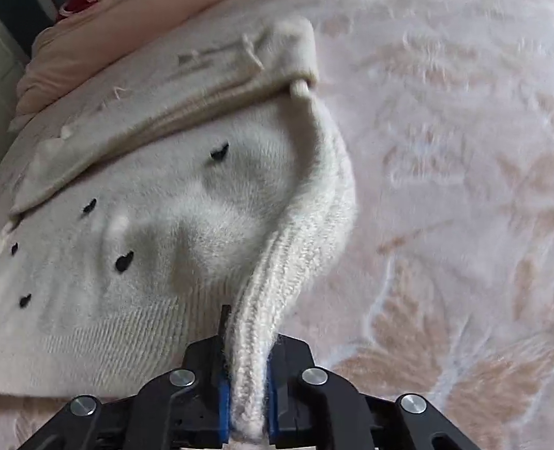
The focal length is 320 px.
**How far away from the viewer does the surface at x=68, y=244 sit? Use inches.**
Roughly 11.8 in.

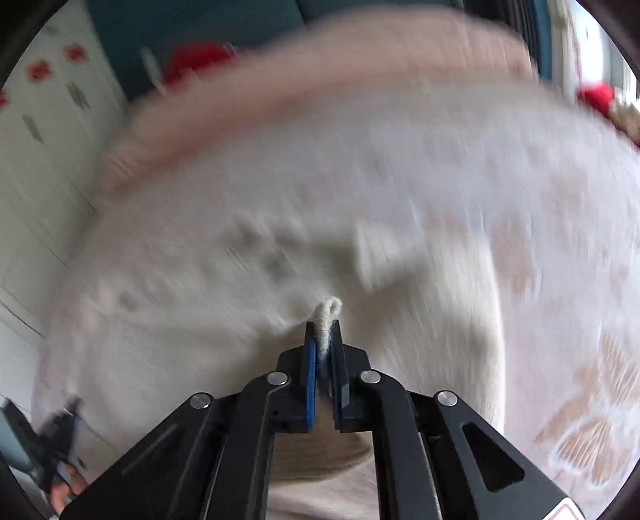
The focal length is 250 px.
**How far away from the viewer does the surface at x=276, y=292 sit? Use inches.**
Roughly 9.1 in.

